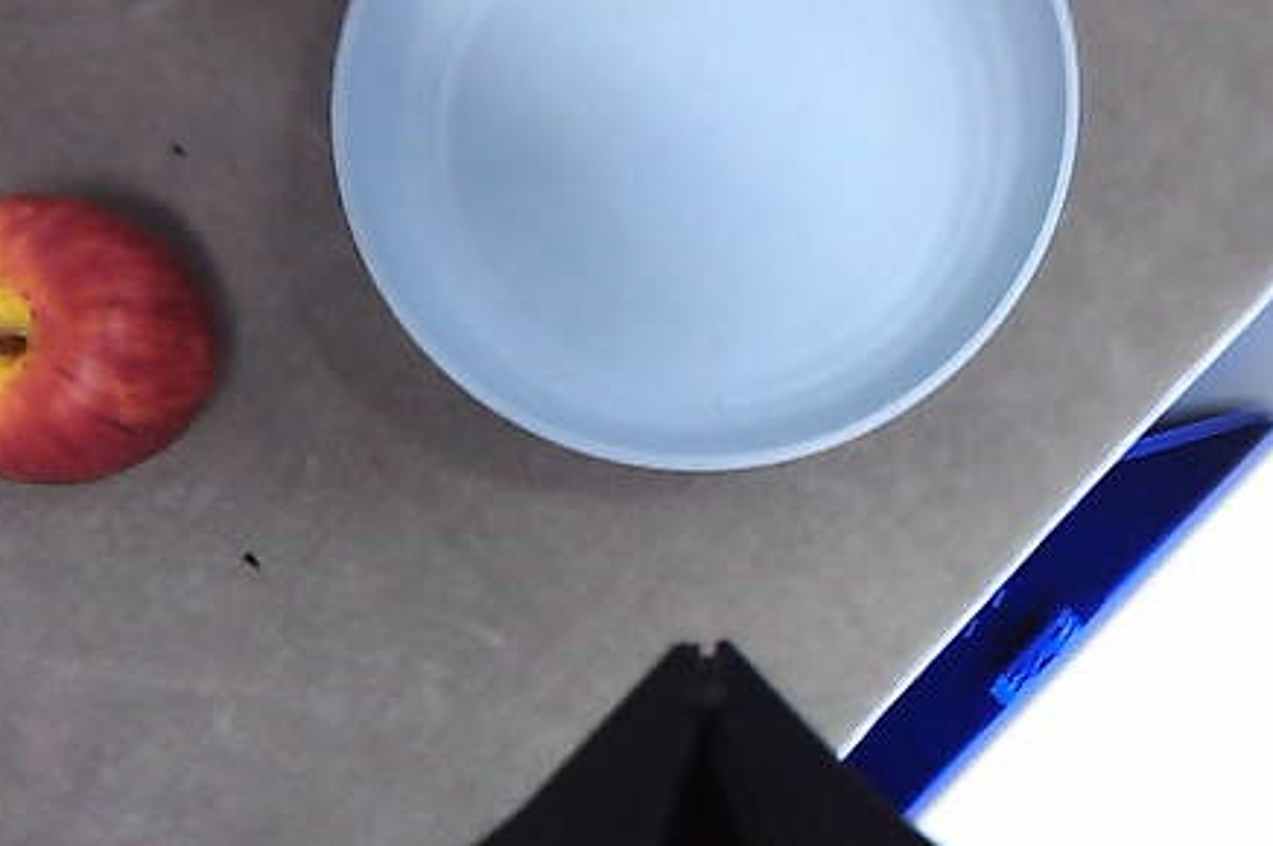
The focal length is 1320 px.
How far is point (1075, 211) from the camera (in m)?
0.36
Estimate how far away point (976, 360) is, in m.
0.36
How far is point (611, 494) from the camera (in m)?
0.36
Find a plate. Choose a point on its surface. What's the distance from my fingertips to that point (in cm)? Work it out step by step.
Where the fingertips would meet: at (713, 737), depth ≈ 12.3 cm
Plate: at (708, 106), depth ≈ 36.7 cm
Ahead = object depth - fingertip depth = 36.7 - 12.3 = 24.4 cm
Right of the fingertips ≈ 0.1 cm
Down from the fingertips ≈ -11.7 cm
Distance = √(ahead² + right² + down²) = √(24.4² + 0.1² + (-11.7)²) = 27.1 cm
